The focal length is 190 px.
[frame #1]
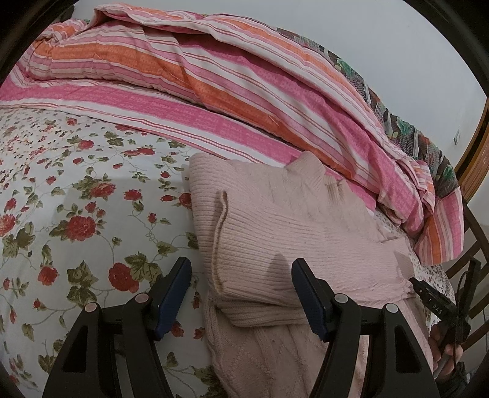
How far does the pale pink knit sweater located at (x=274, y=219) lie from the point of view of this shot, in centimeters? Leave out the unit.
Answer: 13.8
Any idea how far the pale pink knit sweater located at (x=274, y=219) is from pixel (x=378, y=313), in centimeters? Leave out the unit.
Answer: 9.6
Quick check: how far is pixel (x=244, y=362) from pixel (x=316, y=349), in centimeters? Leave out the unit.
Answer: 5.1
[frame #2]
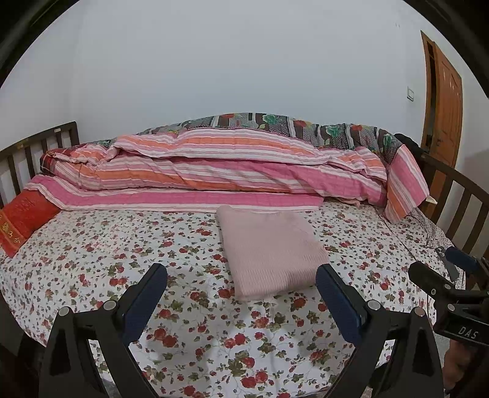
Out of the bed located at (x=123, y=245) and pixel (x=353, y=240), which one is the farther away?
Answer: pixel (x=353, y=240)
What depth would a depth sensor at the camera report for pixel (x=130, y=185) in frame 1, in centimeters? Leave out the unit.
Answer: 13.1
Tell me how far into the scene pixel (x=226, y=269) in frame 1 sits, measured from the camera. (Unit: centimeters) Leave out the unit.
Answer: 10.1
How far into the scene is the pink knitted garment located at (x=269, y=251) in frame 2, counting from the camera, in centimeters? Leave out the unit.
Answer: 35.2
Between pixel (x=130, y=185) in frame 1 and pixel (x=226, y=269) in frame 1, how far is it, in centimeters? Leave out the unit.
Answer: 10.1
